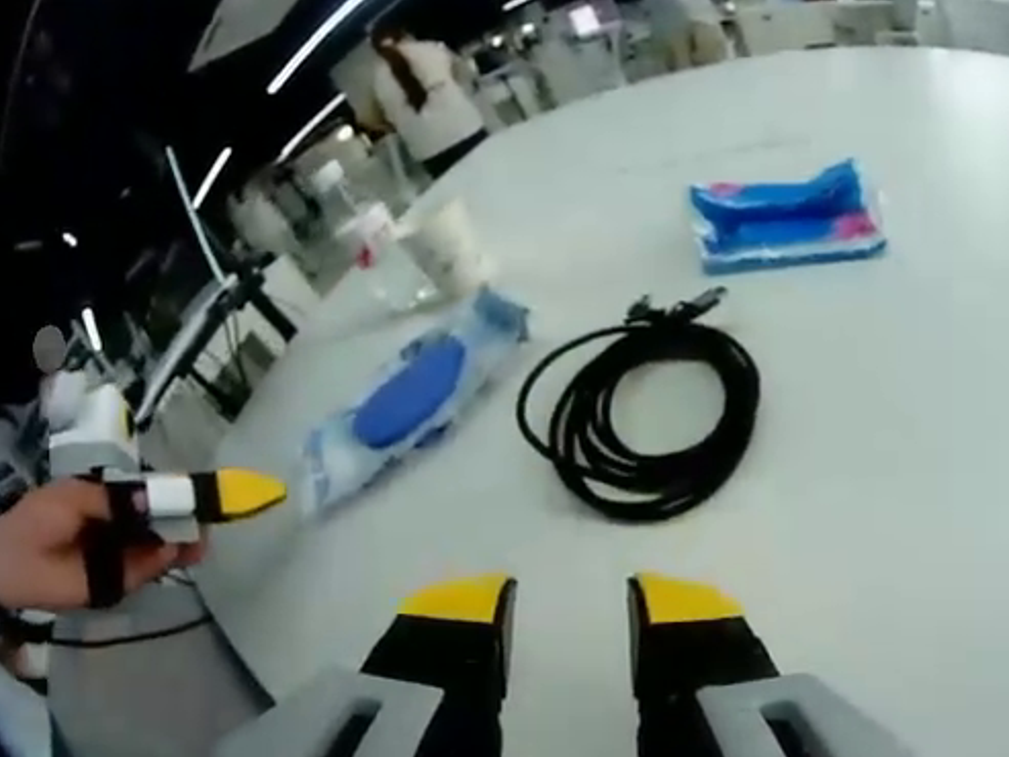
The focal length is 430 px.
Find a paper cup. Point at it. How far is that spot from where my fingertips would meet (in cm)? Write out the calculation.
Where the fingertips would meet: pixel (594, 546), depth ~ 12.8 cm
Paper cup: pixel (439, 238), depth ~ 34.9 cm
Forward = object depth - fingertip depth = 34.9 - 12.8 = 22.1 cm
Right of the fingertips ~ -11.3 cm
Down from the fingertips ~ -16.8 cm
Straight-line distance = sqrt(forward**2 + right**2 + down**2) = sqrt(22.1**2 + (-11.3)**2 + (-16.8)**2) = 30.0 cm
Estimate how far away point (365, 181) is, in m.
3.688
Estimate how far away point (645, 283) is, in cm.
28.5
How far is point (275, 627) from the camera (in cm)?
21.2
